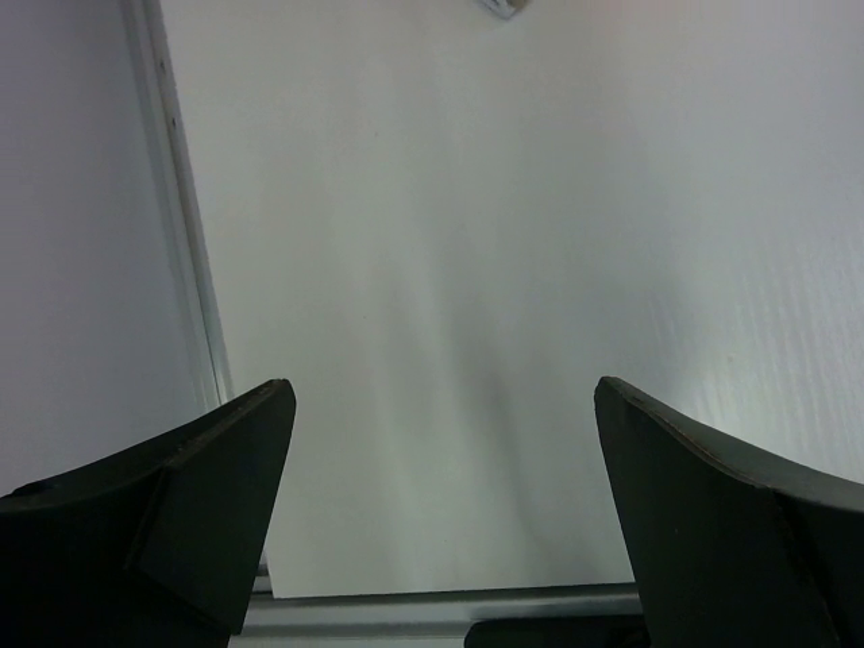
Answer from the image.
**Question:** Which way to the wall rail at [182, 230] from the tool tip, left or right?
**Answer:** left

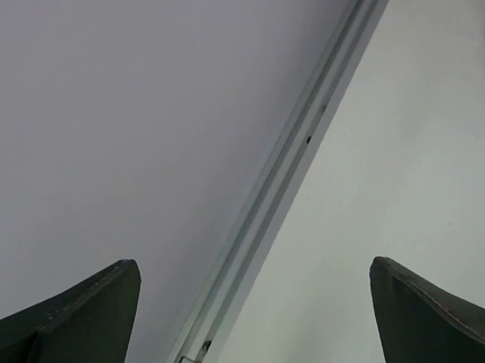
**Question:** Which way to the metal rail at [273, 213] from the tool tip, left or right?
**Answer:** right

